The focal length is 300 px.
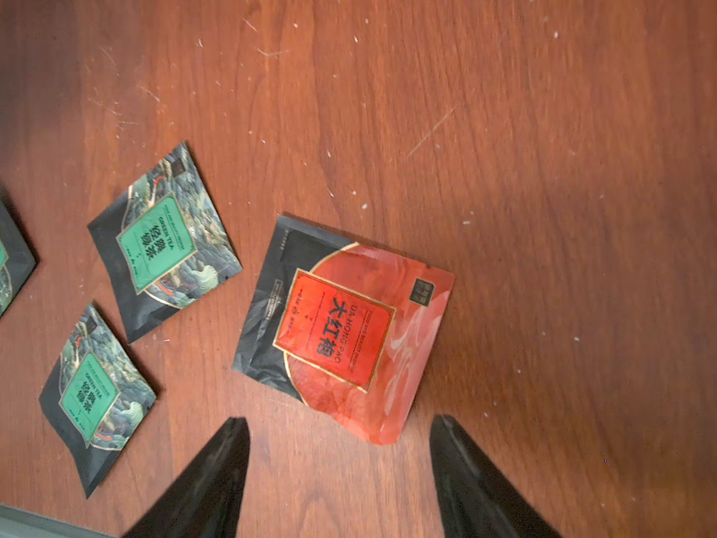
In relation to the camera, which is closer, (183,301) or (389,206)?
(389,206)

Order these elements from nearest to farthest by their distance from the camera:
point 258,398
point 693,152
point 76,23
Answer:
1. point 693,152
2. point 258,398
3. point 76,23

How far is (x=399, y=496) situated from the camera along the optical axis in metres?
0.139

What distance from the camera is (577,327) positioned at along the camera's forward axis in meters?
0.123

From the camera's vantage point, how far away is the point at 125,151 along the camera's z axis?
0.183m

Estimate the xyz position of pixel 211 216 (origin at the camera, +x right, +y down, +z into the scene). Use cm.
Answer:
(-8.3, -2.8, 16.5)

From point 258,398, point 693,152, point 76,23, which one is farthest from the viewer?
point 76,23

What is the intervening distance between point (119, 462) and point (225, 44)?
9.64 inches

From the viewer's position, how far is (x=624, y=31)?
4.68 inches

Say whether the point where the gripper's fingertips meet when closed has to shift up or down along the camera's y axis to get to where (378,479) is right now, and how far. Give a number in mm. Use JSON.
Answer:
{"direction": "down", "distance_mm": 42}

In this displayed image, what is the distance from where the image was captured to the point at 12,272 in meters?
0.208

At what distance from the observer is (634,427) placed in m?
0.119

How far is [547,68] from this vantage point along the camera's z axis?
125 mm

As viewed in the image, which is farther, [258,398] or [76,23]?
[76,23]

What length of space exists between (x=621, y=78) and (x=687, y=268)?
0.070 meters

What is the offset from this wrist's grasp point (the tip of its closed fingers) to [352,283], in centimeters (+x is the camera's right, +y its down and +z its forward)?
(0.2, -4.3, 4.7)

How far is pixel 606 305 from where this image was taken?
0.120m

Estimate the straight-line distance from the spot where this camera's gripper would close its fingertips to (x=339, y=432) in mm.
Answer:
56

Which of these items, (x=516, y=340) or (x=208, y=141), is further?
(x=208, y=141)

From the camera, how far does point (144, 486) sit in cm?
17.8

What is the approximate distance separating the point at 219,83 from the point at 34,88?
169 mm

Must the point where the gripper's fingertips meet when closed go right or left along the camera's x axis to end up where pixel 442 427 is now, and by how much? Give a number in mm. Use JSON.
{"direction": "right", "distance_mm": 29}

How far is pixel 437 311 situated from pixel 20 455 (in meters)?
0.313

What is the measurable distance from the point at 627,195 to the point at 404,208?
8.2 centimetres

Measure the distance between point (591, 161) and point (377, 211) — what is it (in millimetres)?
85

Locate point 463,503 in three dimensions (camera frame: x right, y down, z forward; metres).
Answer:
(0.027, 0.056, 0.081)

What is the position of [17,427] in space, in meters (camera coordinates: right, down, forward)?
(-0.253, 0.110, 0.210)
